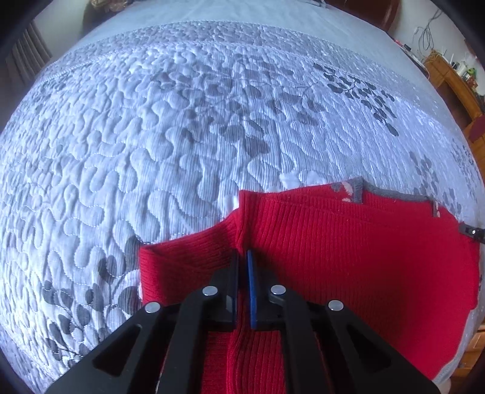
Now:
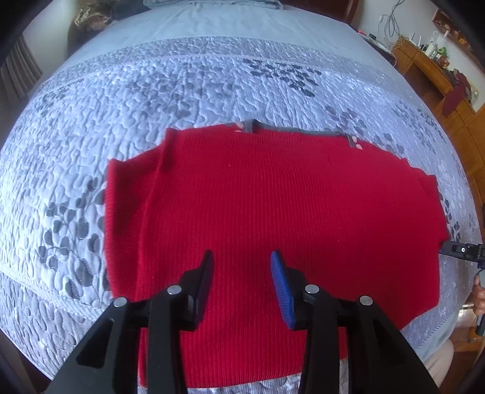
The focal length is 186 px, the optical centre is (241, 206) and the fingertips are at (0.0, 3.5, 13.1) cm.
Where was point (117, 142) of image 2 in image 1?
[142, 190]
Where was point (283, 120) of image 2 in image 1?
[380, 173]
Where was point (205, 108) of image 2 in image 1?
[288, 139]
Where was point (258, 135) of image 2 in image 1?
[368, 206]
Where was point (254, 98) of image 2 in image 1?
[345, 132]
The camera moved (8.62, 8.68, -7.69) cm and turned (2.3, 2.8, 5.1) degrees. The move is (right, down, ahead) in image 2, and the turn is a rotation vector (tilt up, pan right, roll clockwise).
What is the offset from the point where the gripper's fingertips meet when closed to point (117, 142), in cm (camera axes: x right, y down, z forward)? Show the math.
Match in image 1: (142, 190)
Lens distortion: too large to triangulate
Depth by eye ≈ 20.3 cm
Right of the camera ≈ -17.1 cm
Down from the camera ≈ -8.8 cm
Offset = (right, down, depth) - fingertips = (-17.1, -8.8, 20.3) - (0.0, 3.5, 13.1) = (-17.1, -12.3, 7.2) cm
If I closed now, would that point be between the fingertips? no
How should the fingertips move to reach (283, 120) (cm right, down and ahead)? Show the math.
Match in image 1: (380, 173)
Lens distortion: too large to triangulate
Depth by eye ≈ 25.6 cm
Right of the camera ≈ 6.4 cm
Down from the camera ≈ -13.1 cm
Offset = (right, down, depth) - fingertips = (6.4, -13.1, 25.6) - (0.0, 3.5, 13.1) = (6.4, -16.6, 12.5) cm
If I closed now, would that point be between the fingertips? no
